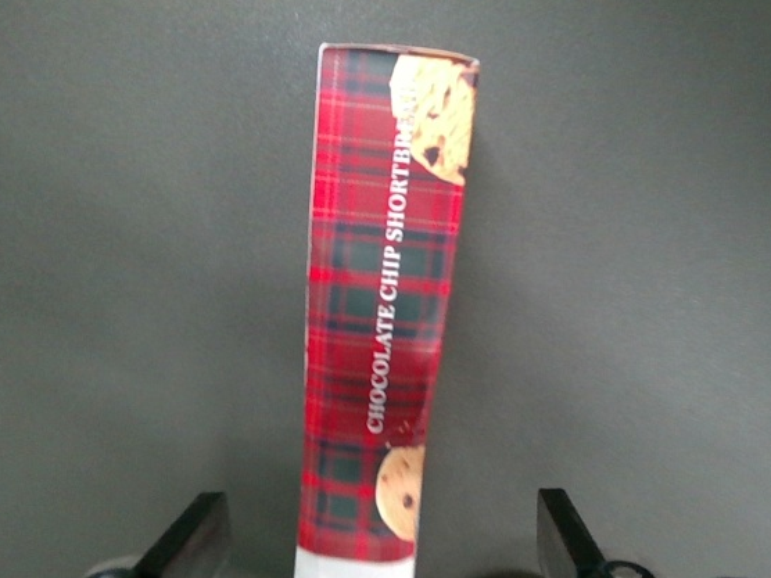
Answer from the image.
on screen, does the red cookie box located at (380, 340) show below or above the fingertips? Above
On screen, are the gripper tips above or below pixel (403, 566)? Above
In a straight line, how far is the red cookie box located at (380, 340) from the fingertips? Roughly 5.0 cm
